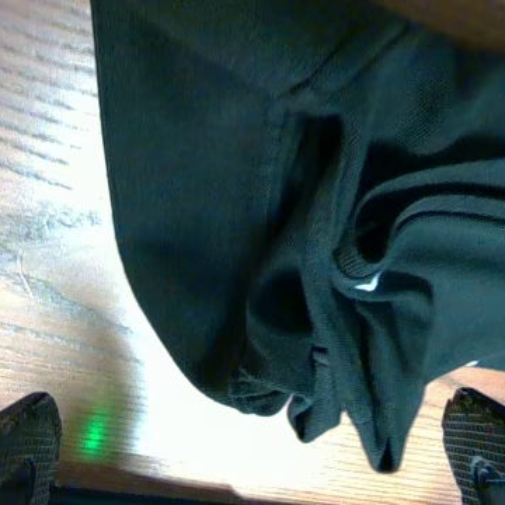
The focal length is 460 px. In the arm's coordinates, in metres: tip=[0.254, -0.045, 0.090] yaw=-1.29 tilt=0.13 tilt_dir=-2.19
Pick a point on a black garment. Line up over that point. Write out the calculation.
Black garment: at (344, 156)
Spot straight below the gripper: (231, 206)
Gap right in the image ≈ 0.039 m
Gap up in the image ≈ 0.024 m
Image right, in the arm's axes = (cos(yaw), sin(yaw)) = (cos(-1.29), sin(-1.29)) = (0.277, -0.961)
Image up, in the arm's axes = (-sin(yaw), cos(yaw)) = (0.961, 0.277)
Move = gap right × image right + gap up × image up = 0.039 × (0.277, -0.961) + 0.024 × (0.961, 0.277) = (0.034, -0.031) m
Goal = tip + move = (0.254, -0.045) + (0.034, -0.031) = (0.288, -0.076) m
Distance to move = √(0.034² + (-0.031)²) = 0.046 m
Lined up before moving (within 0.02 m)? 0.046 ≥ 0.02, so no
